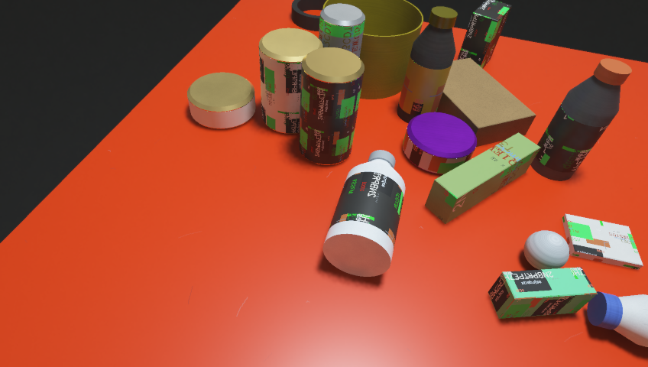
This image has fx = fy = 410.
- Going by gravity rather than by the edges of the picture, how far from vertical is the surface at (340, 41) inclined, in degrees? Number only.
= 0
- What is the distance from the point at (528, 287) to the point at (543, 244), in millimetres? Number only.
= 59
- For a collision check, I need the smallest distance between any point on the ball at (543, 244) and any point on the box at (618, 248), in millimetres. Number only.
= 21
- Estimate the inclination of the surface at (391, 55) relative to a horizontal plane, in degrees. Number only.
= 90
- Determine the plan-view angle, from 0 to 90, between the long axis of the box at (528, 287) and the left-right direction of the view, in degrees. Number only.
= 6
